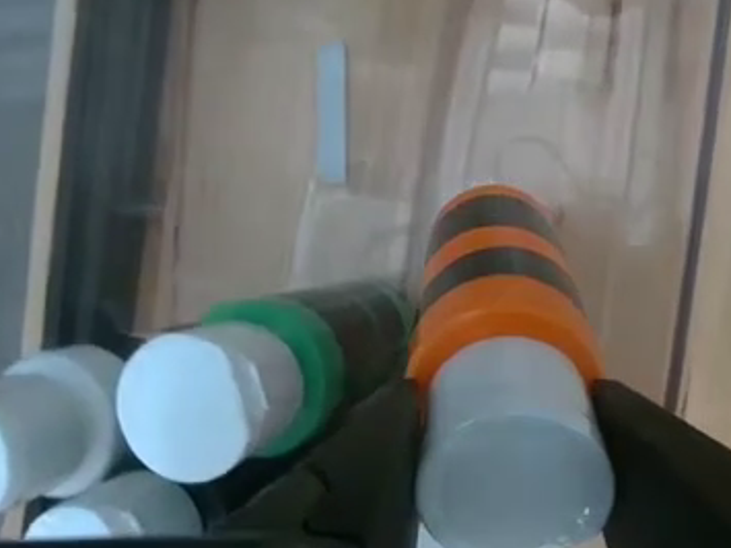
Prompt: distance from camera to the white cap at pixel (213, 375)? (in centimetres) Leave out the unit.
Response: 11.2

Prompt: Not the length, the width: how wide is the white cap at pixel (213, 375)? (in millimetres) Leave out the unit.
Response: 31

